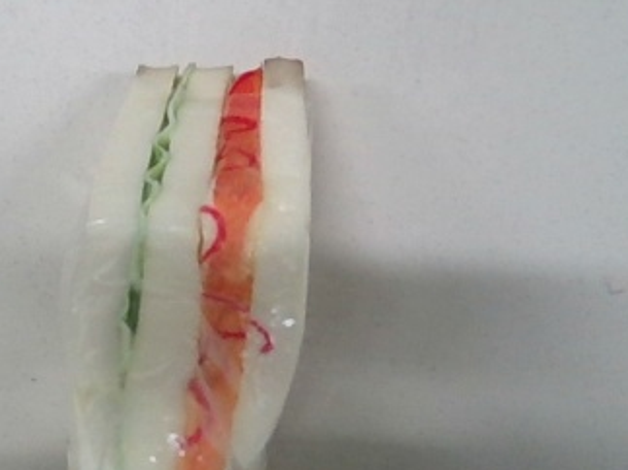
In this image, is the point at 65,257 over 140 mm away from the camera? Yes or no?
=> Yes
Has the point at 168,342 got more than 59 mm of space between it and the camera? Yes or no?
=> Yes
What's the distance between the point at 627,63 and the point at 397,43?
=> Approx. 67 mm
Find out if the point at 20,129 is farther than 400 mm from the camera
Yes or no?
=> No
